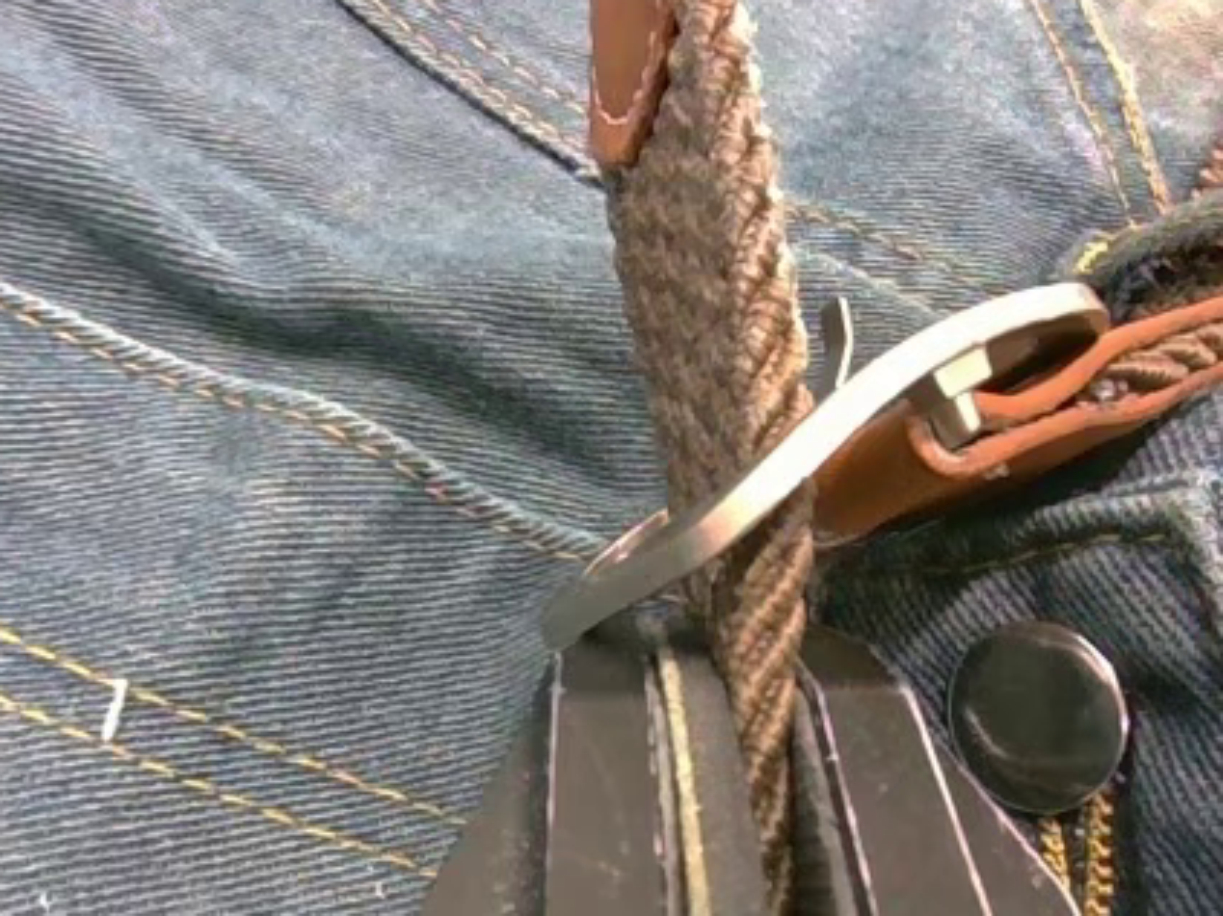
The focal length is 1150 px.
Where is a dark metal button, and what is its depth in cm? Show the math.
Location: (1042, 718)
Endpoints: (970, 647), (1105, 782)
Size in the image = sqrt((1105 - 970)^2 + (782 - 647)^2) = 191 px
Physical size: about 1.5 cm
Distance from the camera = focal length * physical size / size in the image = 1150 * 1.5 / 191 = 9.0 cm
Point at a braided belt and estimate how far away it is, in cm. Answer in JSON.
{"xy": [712, 339], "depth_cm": 7.4}
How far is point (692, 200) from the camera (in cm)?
7.3
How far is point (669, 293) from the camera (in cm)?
7.8
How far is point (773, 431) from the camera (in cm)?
7.3
